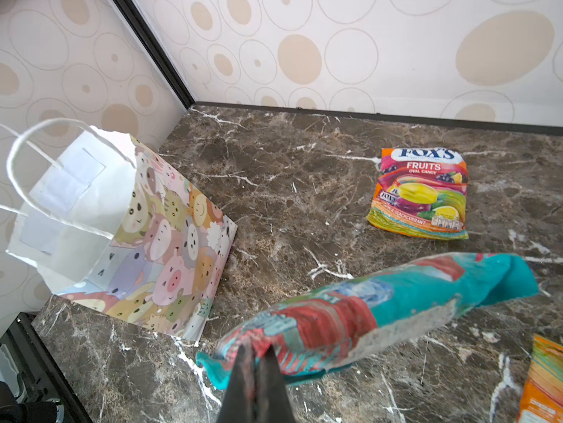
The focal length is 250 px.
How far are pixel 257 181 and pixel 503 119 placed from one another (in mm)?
452

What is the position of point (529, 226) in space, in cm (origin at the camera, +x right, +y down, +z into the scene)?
(33.0, 1.9, 37.5)

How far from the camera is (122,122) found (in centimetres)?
68.2

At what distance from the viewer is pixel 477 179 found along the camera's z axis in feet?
1.40

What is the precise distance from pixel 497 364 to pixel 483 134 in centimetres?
33.3

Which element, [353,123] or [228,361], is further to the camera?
[353,123]

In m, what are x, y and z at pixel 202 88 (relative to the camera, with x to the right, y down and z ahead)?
(-0.254, -0.363, 0.775)

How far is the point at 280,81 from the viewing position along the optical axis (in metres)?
0.63

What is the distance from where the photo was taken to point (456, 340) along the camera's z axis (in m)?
0.33

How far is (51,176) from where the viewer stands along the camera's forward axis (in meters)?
0.31

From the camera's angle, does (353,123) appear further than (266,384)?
Yes

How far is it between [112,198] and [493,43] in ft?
2.04

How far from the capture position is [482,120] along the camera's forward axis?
1.628ft

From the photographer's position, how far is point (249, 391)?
0.07 metres

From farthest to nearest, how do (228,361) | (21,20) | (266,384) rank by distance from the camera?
(21,20), (228,361), (266,384)

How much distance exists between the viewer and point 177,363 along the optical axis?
0.41 metres

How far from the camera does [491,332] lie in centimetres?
32.9

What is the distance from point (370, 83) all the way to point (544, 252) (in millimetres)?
377

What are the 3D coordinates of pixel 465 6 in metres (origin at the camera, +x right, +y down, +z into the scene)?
(0.256, -0.270, 0.384)

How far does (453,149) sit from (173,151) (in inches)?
25.78

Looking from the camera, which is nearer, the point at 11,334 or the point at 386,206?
the point at 386,206

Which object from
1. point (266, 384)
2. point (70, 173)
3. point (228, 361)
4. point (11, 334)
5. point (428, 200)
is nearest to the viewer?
point (266, 384)

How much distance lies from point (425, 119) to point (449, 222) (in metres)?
0.23
